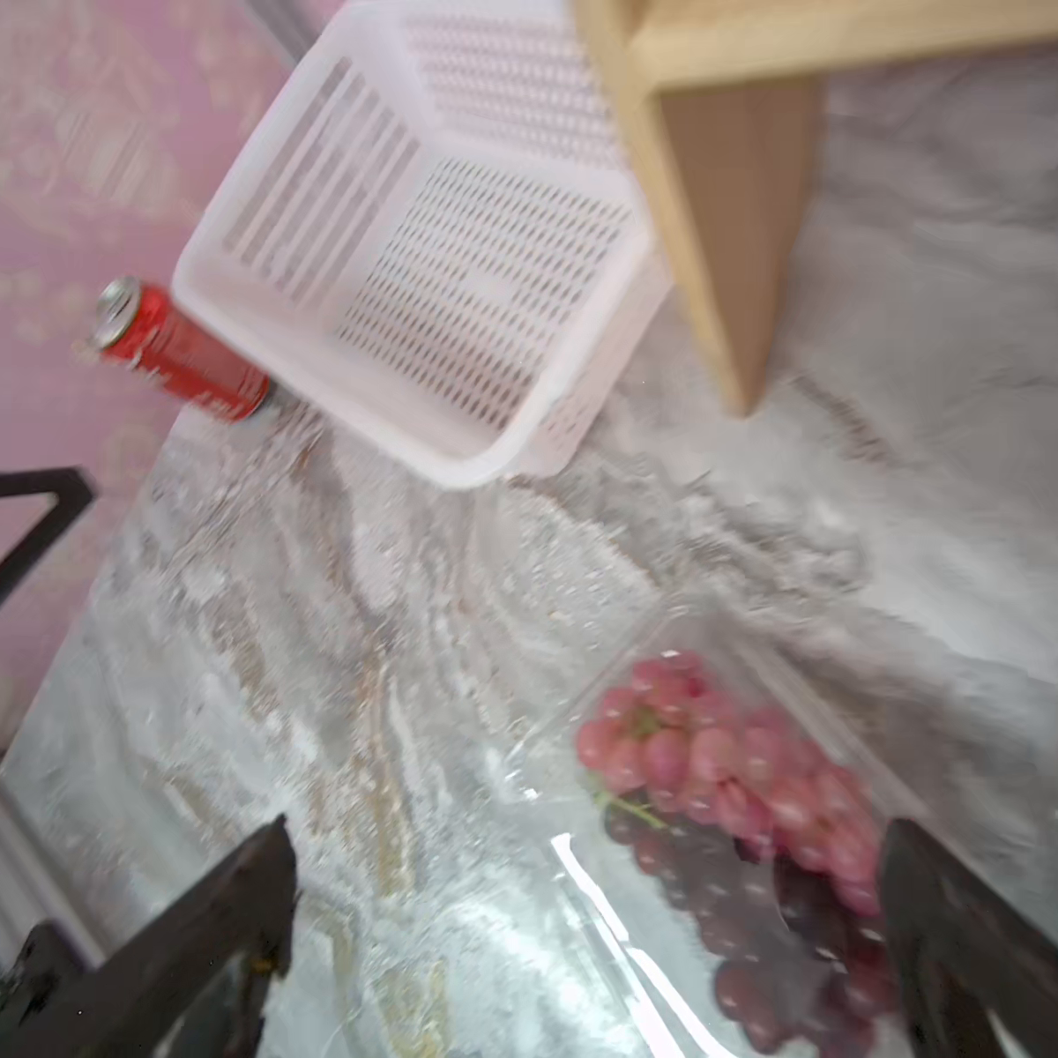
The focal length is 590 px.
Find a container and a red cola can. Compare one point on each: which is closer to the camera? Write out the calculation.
Container: pixel (731, 927), depth: about 22.2 cm
Red cola can: pixel (144, 332), depth: about 42.6 cm
Depths: 22.2 < 42.6
Answer: container
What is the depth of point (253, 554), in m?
0.472
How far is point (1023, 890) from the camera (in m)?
0.240
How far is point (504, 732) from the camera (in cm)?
34.7
